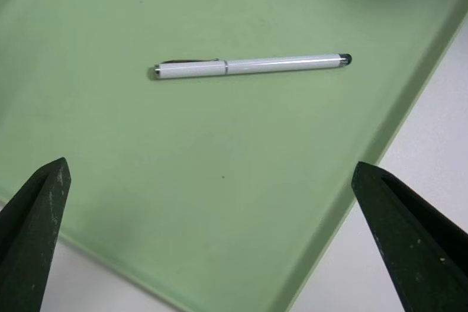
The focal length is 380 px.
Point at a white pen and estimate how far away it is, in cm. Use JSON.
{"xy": [178, 67], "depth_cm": 24.6}
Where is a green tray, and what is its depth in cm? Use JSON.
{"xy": [212, 159], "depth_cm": 25.9}
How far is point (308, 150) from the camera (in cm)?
26.9
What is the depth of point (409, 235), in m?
0.091
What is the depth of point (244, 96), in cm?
26.1
